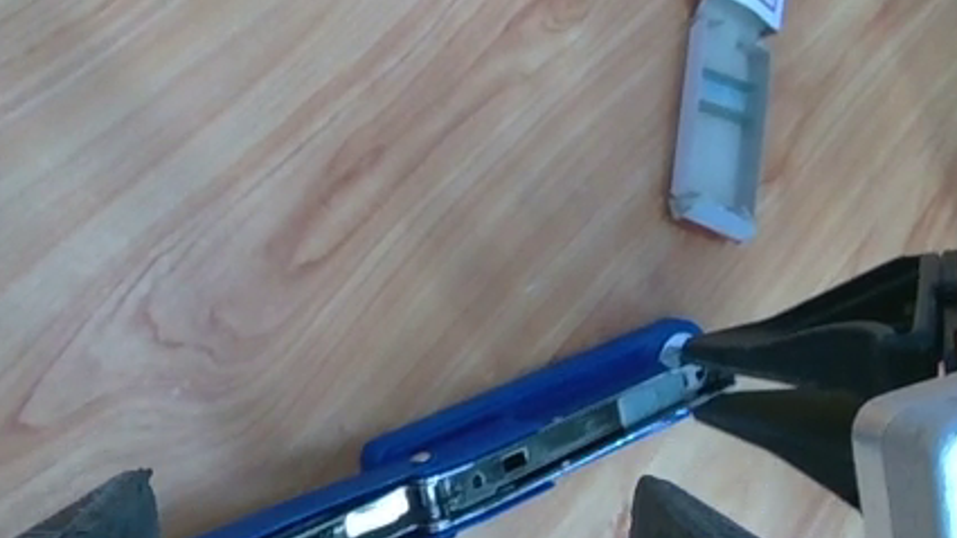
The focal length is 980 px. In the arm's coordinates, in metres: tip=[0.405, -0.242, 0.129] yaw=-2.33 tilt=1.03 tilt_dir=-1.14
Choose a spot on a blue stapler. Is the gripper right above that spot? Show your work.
Blue stapler: pixel (485, 453)
Spot straight below the gripper: (146, 453)
Offset right in the image ~ 0.089 m
Offset up in the image ~ -0.001 m
Image right, in the arm's axes = (cos(yaw), sin(yaw)) = (cos(-2.33), sin(-2.33)) = (-0.688, -0.725)
Image up, in the arm's axes = (-sin(yaw), cos(yaw)) = (0.725, -0.688)
Move = offset right * image right + offset up * image up = 0.089 * (-0.688, -0.725) + (-0.001) * (0.725, -0.688) = (-0.062, -0.064) m
Goal = tip + move = (0.405, -0.242) + (-0.062, -0.064) = (0.343, -0.306) m
Length of the move = sqrt((-0.062)**2 + (-0.064)**2) = 0.089 m
Lined up (within 0.02 m)? 0.089 >= 0.02, so no
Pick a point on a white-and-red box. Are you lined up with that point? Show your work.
White-and-red box: pixel (744, 21)
Spot straight below the gripper: (146, 453)
Offset right in the image ~ 0.221 m
Offset up in the image ~ 0.159 m
Image right, in the arm's axes = (cos(yaw), sin(yaw)) = (cos(-2.33), sin(-2.33)) = (-0.688, -0.725)
Image up, in the arm's axes = (-sin(yaw), cos(yaw)) = (0.725, -0.688)
Move = offset right * image right + offset up * image up = 0.221 * (-0.688, -0.725) + 0.159 * (0.725, -0.688) = (-0.037, -0.270) m
Goal = tip + move = (0.405, -0.242) + (-0.037, -0.270) = (0.368, -0.512) m
Length of the move = sqrt((-0.037)**2 + (-0.270)**2) = 0.273 m
Lined up (within 0.02 m)? 0.273 >= 0.02, so no
